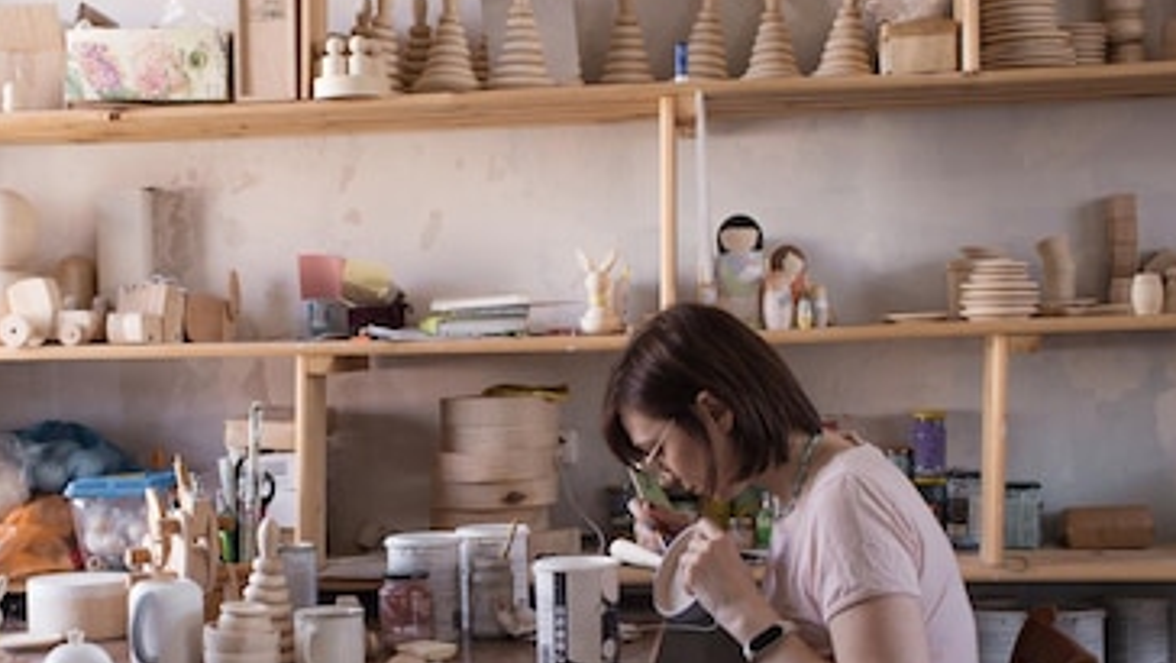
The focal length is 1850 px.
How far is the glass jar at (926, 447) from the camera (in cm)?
355.3
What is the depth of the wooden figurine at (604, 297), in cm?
350.6
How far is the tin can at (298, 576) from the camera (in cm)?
281.8
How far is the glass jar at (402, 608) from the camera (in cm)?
281.8
